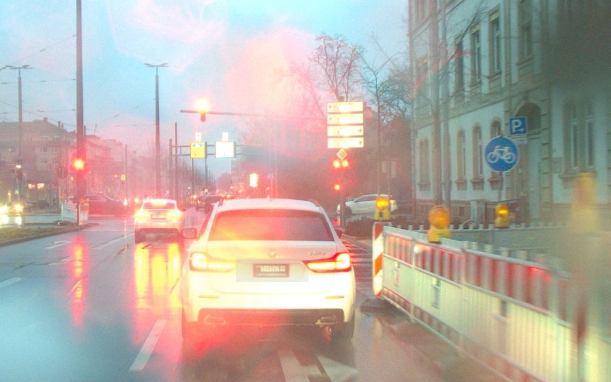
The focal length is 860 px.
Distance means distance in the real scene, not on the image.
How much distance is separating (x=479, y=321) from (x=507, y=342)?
0.75m

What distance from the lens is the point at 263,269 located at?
7.98 metres

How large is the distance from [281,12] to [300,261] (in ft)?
114

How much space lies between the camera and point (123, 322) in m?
7.64

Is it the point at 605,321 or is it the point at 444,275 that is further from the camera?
the point at 444,275

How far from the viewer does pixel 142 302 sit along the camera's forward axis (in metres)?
7.72

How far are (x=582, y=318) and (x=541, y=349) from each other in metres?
0.86

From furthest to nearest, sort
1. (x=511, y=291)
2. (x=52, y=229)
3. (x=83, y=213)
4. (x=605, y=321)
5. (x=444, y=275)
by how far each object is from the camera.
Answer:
(x=83, y=213), (x=52, y=229), (x=444, y=275), (x=511, y=291), (x=605, y=321)

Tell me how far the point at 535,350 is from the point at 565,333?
1.05 feet

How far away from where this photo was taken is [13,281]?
1516 centimetres

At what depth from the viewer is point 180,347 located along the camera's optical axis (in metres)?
7.85

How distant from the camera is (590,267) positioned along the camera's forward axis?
16.7 ft

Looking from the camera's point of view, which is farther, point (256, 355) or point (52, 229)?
point (52, 229)

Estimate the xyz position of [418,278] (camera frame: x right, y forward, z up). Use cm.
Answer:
(130, 995, -97)

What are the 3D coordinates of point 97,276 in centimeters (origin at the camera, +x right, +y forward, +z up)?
(-187, 761, -74)

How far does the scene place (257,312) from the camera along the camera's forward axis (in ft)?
26.0

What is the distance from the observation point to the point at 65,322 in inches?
403

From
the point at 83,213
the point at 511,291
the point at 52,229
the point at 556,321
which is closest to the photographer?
the point at 556,321

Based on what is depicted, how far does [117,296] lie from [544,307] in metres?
3.86

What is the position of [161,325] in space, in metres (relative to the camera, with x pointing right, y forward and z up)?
(-1.32, 7.79, -1.17)

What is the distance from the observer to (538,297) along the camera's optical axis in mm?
6163

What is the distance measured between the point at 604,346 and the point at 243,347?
3.69m

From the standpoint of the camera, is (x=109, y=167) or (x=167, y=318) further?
(x=109, y=167)
